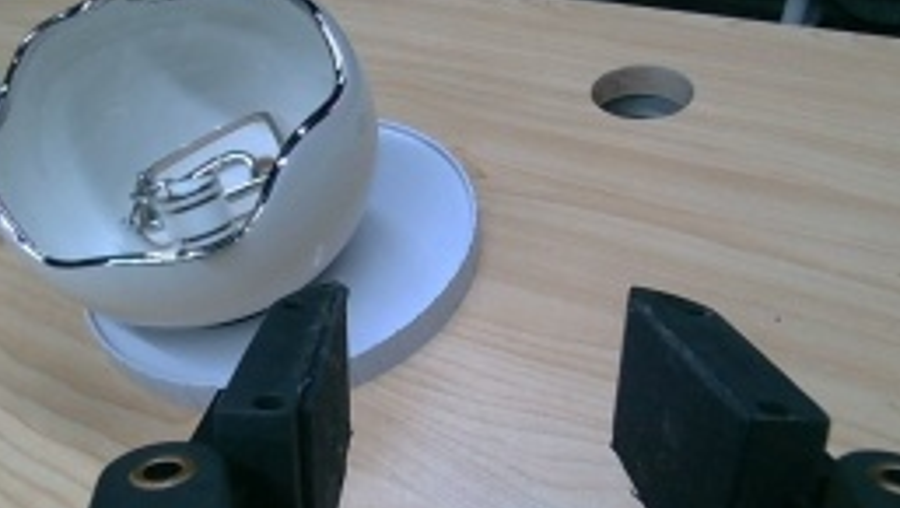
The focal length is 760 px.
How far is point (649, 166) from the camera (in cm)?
33.9
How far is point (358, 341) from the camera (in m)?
0.27
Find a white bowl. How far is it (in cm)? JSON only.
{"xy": [173, 155], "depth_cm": 31.8}
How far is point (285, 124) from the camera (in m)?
0.32
